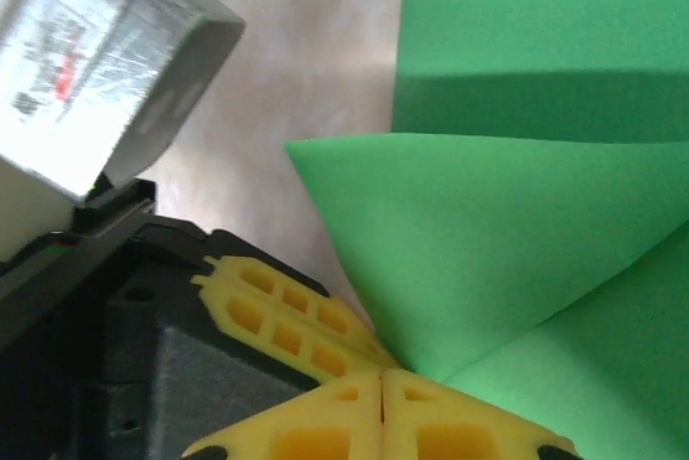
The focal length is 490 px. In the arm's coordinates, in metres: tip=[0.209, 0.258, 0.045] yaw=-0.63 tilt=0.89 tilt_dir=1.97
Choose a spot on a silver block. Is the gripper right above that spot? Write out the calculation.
Silver block: pixel (104, 70)
Going straight down, the gripper lands at: (484, 353)
Error right in the image ≈ -0.026 m
Error up in the image ≈ 0.060 m
Image right, in the arm's axes = (cos(yaw), sin(yaw)) = (cos(-0.63), sin(-0.63)) = (0.808, -0.589)
Image up, in the arm's axes = (-sin(yaw), cos(yaw)) = (0.589, 0.808)
Move = error right · image right + error up · image up = -0.026 · (0.808, -0.589) + 0.060 · (0.589, 0.808) = (0.014, 0.064) m
Target = tip + move = (0.209, 0.258) + (0.014, 0.064) = (0.223, 0.322) m
Length of the move = √(0.014² + 0.064²) = 0.066 m
Lined up (within 0.02 m)? 0.066 ≥ 0.02, so no
